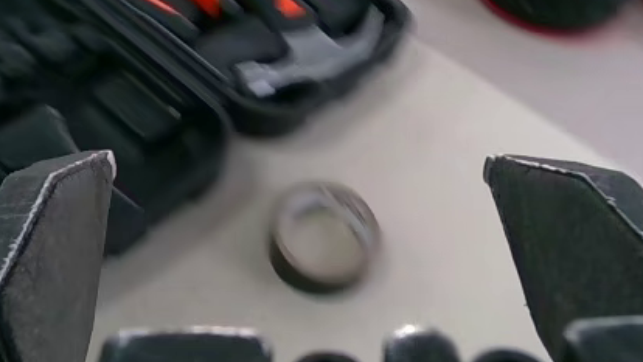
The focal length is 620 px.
For my lab report, what is the width of the small black tape roll at (323, 235)?
(A) 7.7cm
(B) 4.9cm
B
